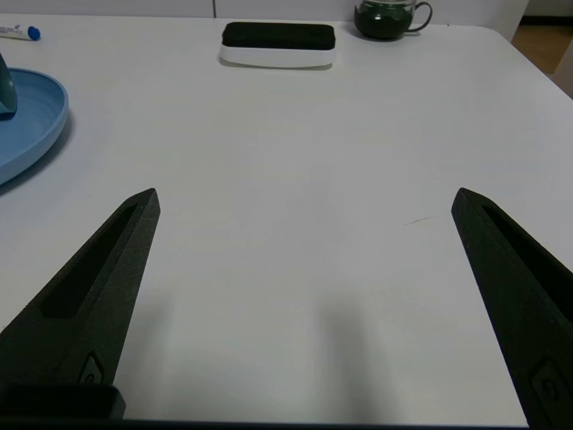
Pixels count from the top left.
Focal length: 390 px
**Is the spot at pixel (304,181) nearer to the point the photo was taken from than the spot at pixel (218,338)? Write 1 for yes and 0 for no.**
0

**What's the range from the camera to the spot at pixel (414,223) (inches)?**
10.4 inches

**Let me know the depth of the spot at pixel (478,55). Answer in inches.**
19.1 inches

**How far does the spot at pixel (132,377) lie from the point of view of this shot (inches)?**
7.1 inches

**At what distance from the camera does the spot at pixel (407,296) appear (inches)?**
8.7 inches

**Does the gap between the lens and the spot at pixel (106,212) exceed 5 inches? Write 1 for yes and 0 for no.**
1

**Report the point-to-point distance between the spot at pixel (478,55) and the spot at pixel (106,212). Answer in inches.**
18.4 inches

